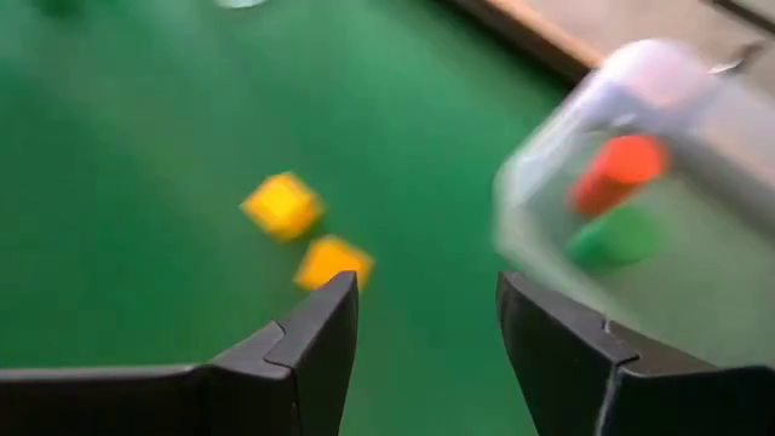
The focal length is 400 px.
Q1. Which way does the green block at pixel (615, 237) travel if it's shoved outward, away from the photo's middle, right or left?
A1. right

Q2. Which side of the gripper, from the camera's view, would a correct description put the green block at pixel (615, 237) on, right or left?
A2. right

